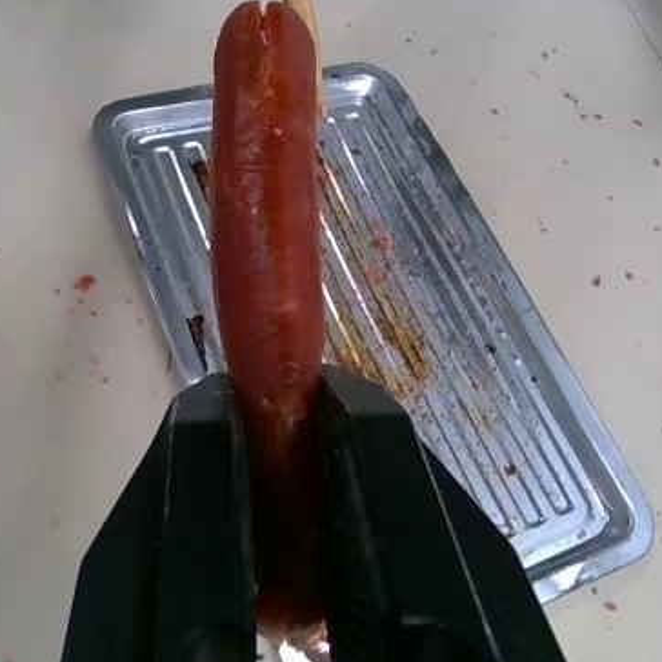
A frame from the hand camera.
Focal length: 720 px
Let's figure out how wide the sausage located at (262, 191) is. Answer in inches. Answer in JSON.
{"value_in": 0.5}
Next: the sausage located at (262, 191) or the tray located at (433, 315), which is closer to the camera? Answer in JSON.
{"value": "sausage"}
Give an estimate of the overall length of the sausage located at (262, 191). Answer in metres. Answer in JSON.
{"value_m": 0.086}
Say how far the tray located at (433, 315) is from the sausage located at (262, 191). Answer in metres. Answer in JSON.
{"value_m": 0.194}
